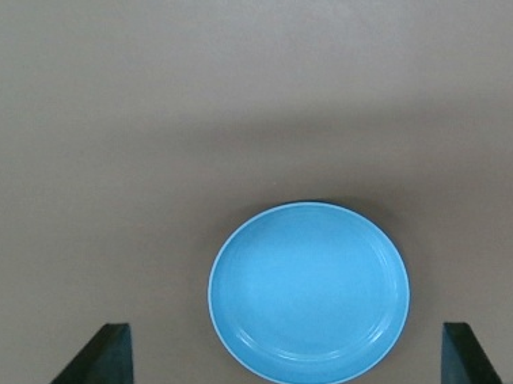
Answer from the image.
How far ahead of your fingertips is the blue plate at (307, 295), counting only the way the gripper faces?
approximately 36 cm
